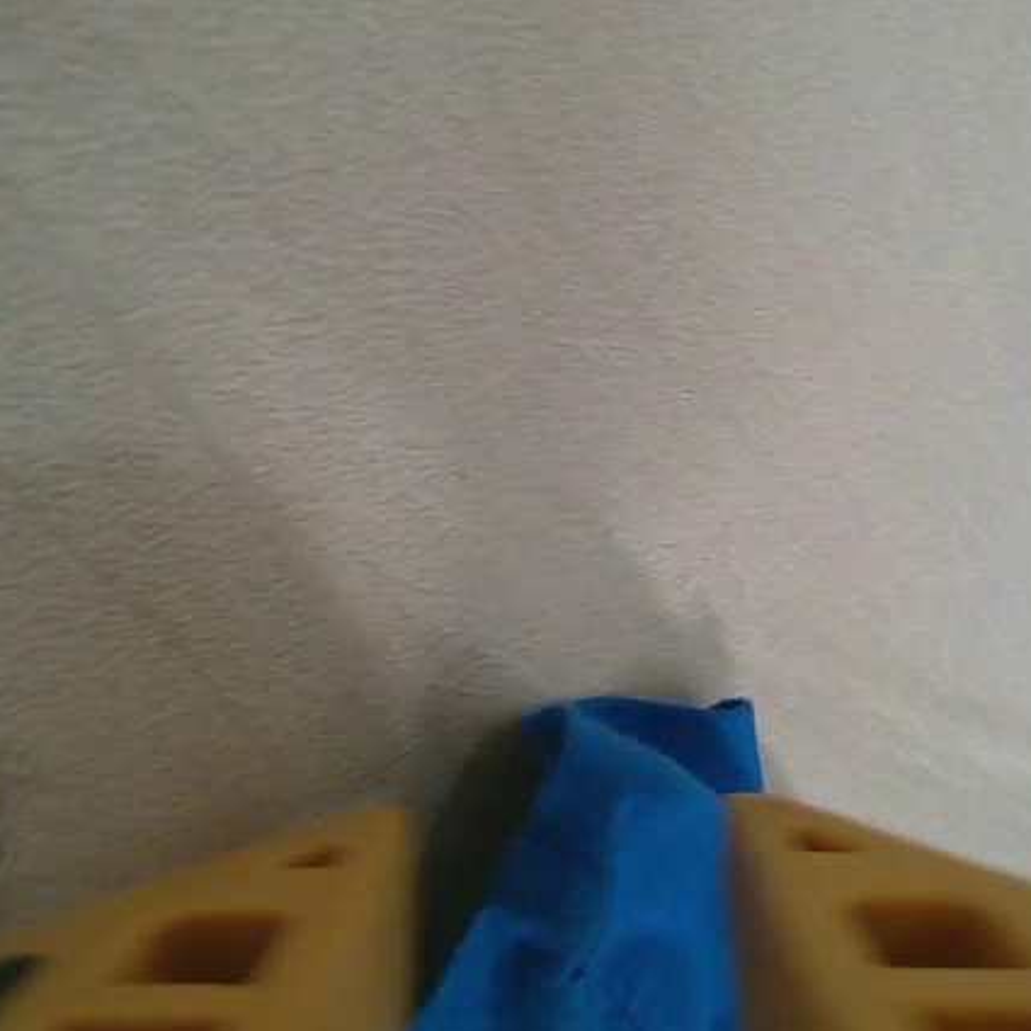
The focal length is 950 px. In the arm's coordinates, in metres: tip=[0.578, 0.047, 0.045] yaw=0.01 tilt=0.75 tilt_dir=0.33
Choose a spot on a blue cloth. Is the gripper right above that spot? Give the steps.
Blue cloth: at (595, 973)
Spot straight below the gripper: (446, 765)
Gap right in the picture: about 0.007 m
Gap up in the picture: about -0.021 m
Picture right, in the arm's axes = (cos(yaw), sin(yaw)) = (cos(0.01), sin(0.01)) = (1.000, 0.010)
Picture up, in the arm's axes = (-sin(yaw), cos(yaw)) = (-0.010, 1.000)
Move = gap right * picture right + gap up * picture up = 0.007 * (1.000, 0.010) + (-0.021) * (-0.010, 1.000) = (0.007, -0.021) m
New position = tip + move = (0.578, 0.047) + (0.007, -0.021) = (0.585, 0.026) m
Distance to move = sqrt(0.007^2 + (-0.021)^2) = 0.022 m
Lined up (within 0.02 m)? 0.022 >= 0.02, so no
